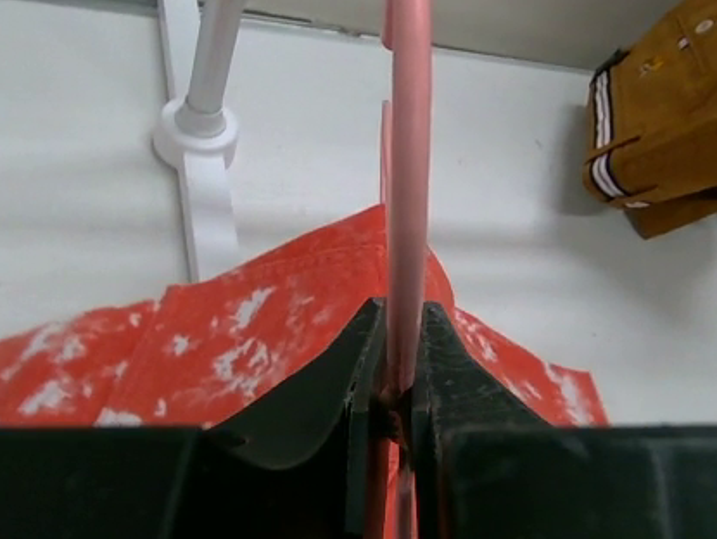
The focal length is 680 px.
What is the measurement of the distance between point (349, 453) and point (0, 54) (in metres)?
0.553

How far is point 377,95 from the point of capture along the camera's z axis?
0.612 meters

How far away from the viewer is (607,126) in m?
0.556

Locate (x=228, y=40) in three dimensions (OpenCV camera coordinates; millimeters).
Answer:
(-82, -146, 434)

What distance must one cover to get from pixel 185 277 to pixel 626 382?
1.077 ft

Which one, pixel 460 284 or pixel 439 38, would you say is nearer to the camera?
pixel 460 284

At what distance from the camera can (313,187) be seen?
531mm

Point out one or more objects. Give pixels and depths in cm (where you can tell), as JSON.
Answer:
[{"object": "trousers", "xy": [218, 341], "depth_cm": 32.5}, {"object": "hanger rod", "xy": [410, 73]}]

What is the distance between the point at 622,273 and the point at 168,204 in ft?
1.220

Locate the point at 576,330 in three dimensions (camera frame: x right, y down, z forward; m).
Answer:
(0.170, 0.048, 0.515)

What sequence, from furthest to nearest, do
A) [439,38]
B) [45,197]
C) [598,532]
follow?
[439,38] > [45,197] > [598,532]

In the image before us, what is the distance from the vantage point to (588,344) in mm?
510

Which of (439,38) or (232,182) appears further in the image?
(439,38)

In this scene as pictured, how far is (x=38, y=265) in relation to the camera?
1.430 feet

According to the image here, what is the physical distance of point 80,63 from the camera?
0.540 metres

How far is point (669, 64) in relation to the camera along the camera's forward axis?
0.540 meters

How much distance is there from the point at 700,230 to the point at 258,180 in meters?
0.421

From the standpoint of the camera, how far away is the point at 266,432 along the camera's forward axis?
0.078 metres
